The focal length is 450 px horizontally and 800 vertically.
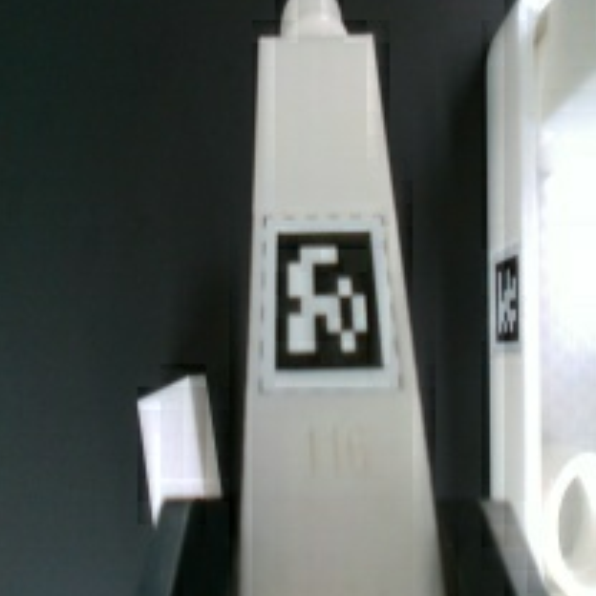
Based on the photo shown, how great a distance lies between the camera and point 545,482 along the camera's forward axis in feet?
0.589

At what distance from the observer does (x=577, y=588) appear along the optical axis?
172 mm

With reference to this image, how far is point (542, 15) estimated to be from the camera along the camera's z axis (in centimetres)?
18.0

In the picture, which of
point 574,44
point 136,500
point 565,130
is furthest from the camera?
point 136,500

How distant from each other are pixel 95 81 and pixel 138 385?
8.3cm

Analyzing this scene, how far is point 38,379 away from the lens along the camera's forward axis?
20.7 cm

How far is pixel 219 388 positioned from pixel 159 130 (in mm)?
74

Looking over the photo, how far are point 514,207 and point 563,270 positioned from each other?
40 millimetres

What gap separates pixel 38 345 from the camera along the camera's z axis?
0.208m

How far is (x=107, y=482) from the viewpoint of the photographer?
0.204 meters

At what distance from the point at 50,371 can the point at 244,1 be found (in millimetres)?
131

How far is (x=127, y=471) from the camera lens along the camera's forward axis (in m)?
0.205

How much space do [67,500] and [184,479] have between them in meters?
0.066

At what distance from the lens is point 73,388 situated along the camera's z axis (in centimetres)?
20.6

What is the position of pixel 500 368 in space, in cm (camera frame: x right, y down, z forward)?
(8.8, 1.7, 19.7)

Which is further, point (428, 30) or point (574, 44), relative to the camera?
point (428, 30)

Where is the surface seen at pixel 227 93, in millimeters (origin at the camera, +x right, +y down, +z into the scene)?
(-33, -54, 213)

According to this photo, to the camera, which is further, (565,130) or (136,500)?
(136,500)

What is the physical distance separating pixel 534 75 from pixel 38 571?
0.794 ft

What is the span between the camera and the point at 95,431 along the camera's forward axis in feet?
0.674

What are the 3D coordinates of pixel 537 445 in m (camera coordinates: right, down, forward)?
(0.092, 0.032, 0.175)

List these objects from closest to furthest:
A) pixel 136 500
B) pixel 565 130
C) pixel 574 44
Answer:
pixel 574 44 → pixel 565 130 → pixel 136 500

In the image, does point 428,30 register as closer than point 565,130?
No
